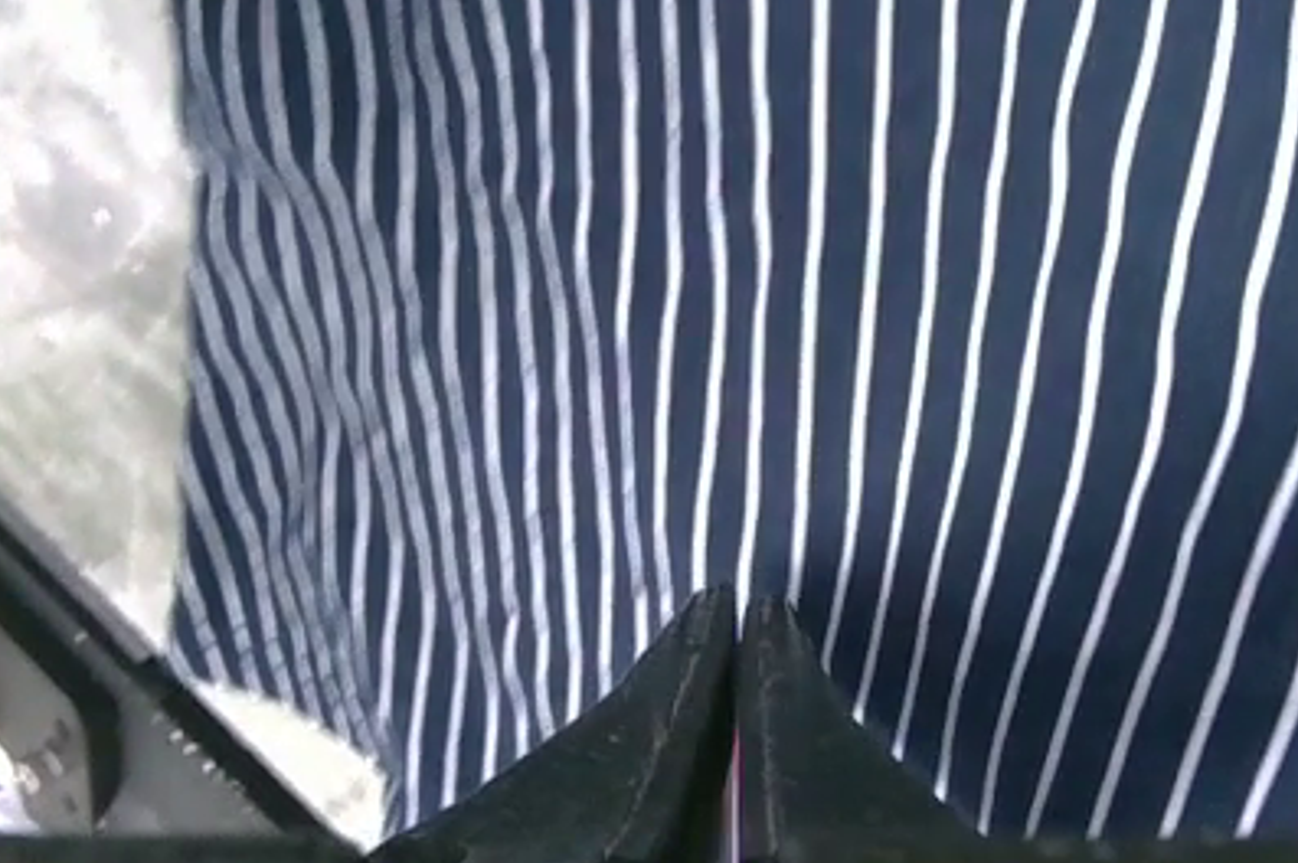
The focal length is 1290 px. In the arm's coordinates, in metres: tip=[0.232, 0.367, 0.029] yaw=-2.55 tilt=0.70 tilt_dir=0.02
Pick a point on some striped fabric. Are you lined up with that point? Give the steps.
Striped fabric: at (966, 165)
Where the gripper would land, going straight down: (793, 575)
Offset right in the image ≈ 0.018 m
Offset up in the image ≈ 0.053 m
Image right, in the arm's axes = (cos(yaw), sin(yaw)) = (cos(-2.55), sin(-2.55)) = (-0.830, -0.558)
Image up, in the arm's axes = (-sin(yaw), cos(yaw)) = (0.558, -0.830)
Move = offset right × image right + offset up × image up = 0.018 × (-0.830, -0.558) + 0.053 × (0.558, -0.830) = (0.015, -0.054) m
Target = tip + move = (0.232, 0.367) + (0.015, -0.054) = (0.247, 0.313) m
Length of the move = √(0.015² + (-0.054)²) = 0.056 m
Lined up (within 0.02 m)? 0.056 ≥ 0.02, so no
